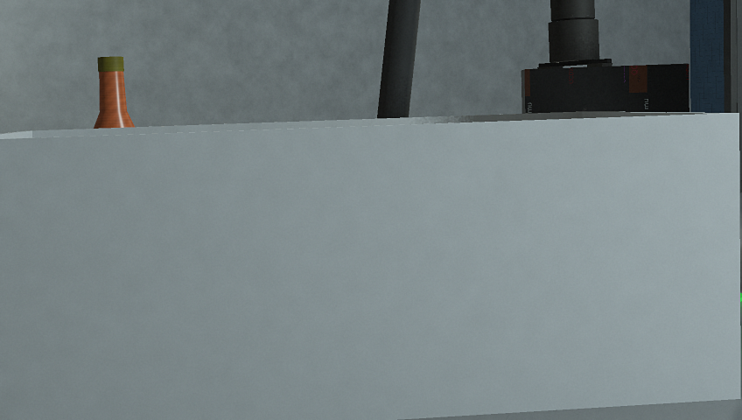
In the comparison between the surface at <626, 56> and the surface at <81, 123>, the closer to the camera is the surface at <81, 123>.
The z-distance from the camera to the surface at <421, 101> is 4.39 m.
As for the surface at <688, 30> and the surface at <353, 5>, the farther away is the surface at <688, 30>.
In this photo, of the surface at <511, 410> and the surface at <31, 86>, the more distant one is the surface at <31, 86>.
